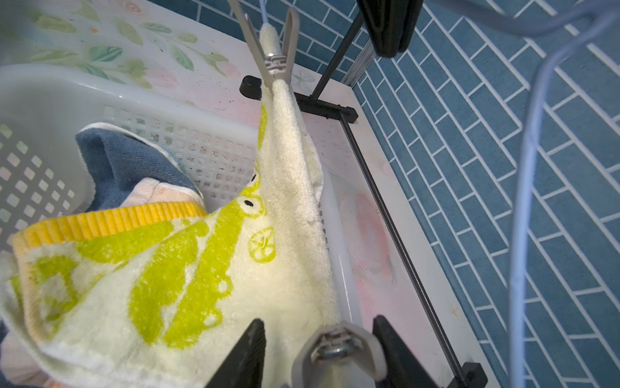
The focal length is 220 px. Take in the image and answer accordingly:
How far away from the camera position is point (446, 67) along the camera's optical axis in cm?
53.2

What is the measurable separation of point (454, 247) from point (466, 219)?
0.226 feet

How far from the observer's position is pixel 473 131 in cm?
49.2

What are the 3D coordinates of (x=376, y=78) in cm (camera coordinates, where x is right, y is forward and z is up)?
(20.3, 69.6, 36.5)

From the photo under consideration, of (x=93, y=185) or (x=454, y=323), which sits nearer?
(x=93, y=185)

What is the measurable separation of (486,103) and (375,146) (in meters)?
0.253

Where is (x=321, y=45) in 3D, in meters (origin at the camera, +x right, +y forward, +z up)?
(0.024, 0.633, 0.423)

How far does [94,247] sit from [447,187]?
2.035 feet

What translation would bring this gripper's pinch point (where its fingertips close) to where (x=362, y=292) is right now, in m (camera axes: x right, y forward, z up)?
(0.078, 0.254, -0.085)

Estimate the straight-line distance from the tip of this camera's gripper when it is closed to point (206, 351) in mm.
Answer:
85

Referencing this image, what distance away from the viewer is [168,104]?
0.190 meters

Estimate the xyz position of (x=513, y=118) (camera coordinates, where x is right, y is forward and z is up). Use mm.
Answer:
(402, 437, 155)

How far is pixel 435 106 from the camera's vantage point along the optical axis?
21.80 inches

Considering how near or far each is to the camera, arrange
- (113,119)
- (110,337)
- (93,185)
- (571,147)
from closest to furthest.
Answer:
1. (110,337)
2. (113,119)
3. (93,185)
4. (571,147)

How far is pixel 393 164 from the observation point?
25.68 inches

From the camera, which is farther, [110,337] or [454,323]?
[454,323]

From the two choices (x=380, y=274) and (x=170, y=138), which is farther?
(x=380, y=274)

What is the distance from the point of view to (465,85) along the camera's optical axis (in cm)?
50.1

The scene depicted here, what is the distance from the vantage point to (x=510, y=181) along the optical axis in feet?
1.452

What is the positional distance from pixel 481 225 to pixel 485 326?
0.202 meters

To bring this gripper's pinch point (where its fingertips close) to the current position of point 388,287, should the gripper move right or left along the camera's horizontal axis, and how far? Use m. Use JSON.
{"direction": "right", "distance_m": 0.132}

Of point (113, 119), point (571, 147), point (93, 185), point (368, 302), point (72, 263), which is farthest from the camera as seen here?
point (571, 147)

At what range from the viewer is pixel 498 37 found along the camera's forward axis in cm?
45.2

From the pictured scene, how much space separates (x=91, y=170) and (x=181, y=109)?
9.4 cm

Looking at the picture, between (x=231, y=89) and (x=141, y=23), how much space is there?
16.0 centimetres

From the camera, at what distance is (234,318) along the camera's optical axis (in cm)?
15.5

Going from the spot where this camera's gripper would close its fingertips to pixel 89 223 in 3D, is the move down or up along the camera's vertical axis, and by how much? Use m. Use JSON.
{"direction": "up", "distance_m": 0.037}
